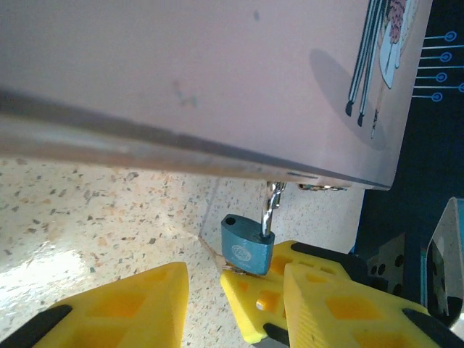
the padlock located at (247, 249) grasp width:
2.4 centimeters
